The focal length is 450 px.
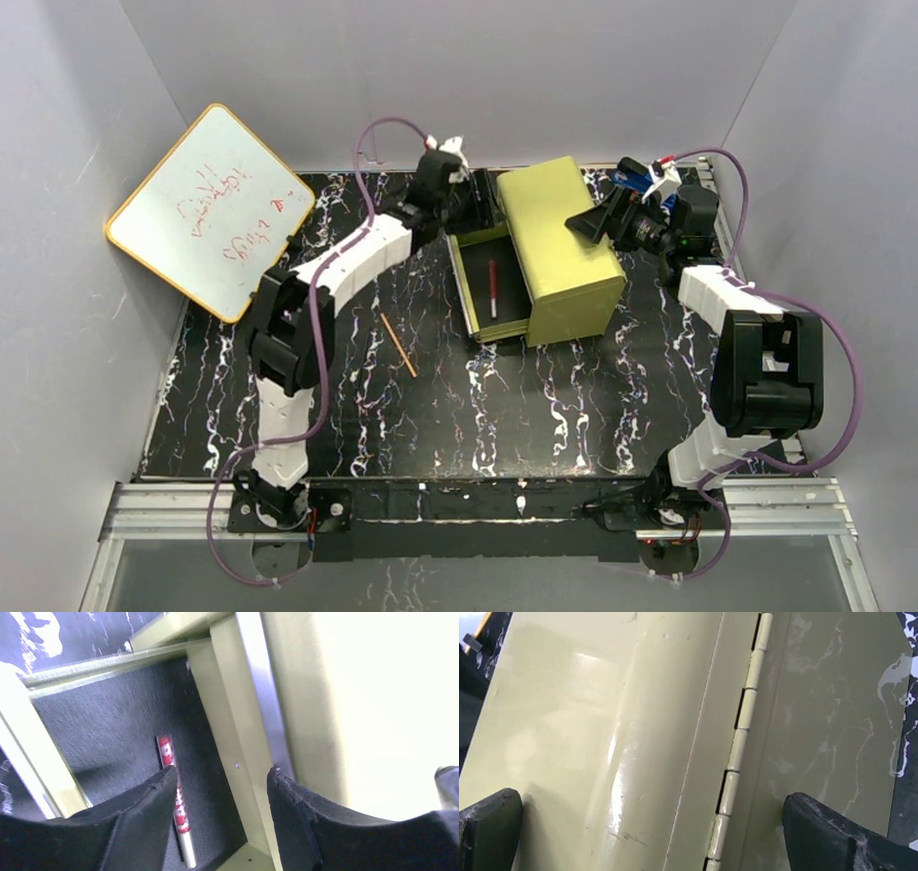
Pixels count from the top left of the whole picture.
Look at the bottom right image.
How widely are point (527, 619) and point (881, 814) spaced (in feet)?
0.679

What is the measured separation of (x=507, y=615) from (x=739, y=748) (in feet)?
1.988

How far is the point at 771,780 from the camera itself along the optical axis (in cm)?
14.2

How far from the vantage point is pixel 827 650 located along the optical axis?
6.86 inches

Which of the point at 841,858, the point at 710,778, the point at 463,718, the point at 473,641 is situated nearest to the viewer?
the point at 841,858

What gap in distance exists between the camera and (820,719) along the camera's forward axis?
173 mm

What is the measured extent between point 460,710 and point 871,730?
22.0cm

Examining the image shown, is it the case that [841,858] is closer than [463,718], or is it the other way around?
[841,858]

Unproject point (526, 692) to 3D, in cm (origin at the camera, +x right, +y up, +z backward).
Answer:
(-6.3, 1.9, -17.0)

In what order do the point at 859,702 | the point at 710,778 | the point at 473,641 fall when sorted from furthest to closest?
1. the point at 473,641
2. the point at 859,702
3. the point at 710,778

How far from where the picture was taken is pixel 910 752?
0.267 meters

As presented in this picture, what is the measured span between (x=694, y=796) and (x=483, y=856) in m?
0.057

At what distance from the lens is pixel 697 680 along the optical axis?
0.119 m

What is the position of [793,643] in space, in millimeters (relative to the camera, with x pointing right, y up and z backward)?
(35, 33, -152)

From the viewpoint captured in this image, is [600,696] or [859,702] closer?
[600,696]

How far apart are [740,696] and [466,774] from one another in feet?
0.438

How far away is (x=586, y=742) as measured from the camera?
125 millimetres

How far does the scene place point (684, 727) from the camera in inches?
4.57

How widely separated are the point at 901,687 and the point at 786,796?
0.155 metres

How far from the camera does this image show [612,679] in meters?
0.125

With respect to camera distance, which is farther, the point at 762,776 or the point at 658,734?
the point at 762,776

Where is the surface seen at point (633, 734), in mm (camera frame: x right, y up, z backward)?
(-14, 2, -114)

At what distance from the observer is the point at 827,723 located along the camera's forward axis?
0.178 metres
